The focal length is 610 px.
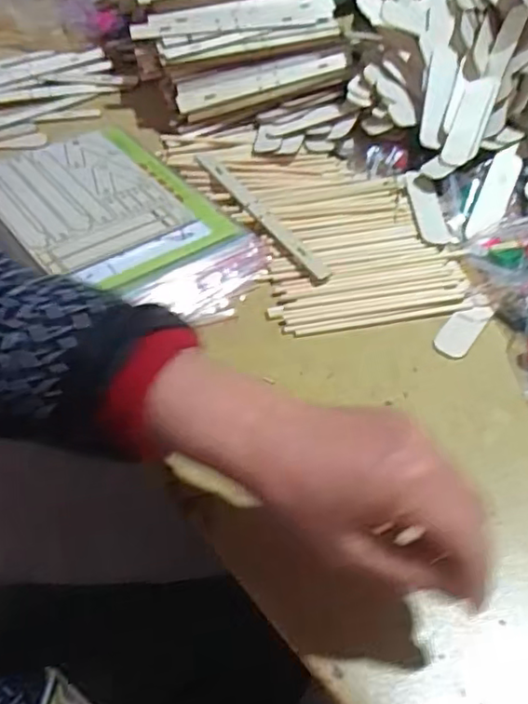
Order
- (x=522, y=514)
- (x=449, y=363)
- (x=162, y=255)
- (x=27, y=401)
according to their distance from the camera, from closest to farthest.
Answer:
(x=27, y=401) < (x=522, y=514) < (x=449, y=363) < (x=162, y=255)

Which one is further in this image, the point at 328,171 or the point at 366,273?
the point at 328,171

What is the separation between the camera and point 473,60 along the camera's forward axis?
581 mm

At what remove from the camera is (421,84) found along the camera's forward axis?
59.4cm

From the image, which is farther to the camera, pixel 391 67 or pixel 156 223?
pixel 391 67

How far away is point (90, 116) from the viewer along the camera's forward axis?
2.217 ft

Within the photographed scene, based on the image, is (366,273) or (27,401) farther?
(366,273)

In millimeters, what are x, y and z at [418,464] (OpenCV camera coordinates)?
(70, 48, 271)

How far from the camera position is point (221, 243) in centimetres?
51.6

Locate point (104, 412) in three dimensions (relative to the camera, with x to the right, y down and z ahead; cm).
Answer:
(-7.4, 2.7, 31.4)

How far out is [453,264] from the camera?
51.8cm

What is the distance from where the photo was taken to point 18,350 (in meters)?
0.321

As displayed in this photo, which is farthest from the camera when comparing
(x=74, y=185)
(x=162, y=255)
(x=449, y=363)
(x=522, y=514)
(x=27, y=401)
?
(x=74, y=185)

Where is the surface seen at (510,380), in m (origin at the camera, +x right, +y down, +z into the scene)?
(0.188, 0.020, 0.446)

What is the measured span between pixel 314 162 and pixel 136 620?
1.497ft

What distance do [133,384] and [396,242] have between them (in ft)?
1.019

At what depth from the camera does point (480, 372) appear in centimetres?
45.0

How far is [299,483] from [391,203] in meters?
0.359

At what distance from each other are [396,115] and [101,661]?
0.576 metres

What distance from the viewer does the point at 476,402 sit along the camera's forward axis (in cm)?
43.1

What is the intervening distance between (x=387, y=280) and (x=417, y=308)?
1.48 inches

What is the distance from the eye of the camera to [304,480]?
0.908 ft

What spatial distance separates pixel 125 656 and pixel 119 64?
62.7cm
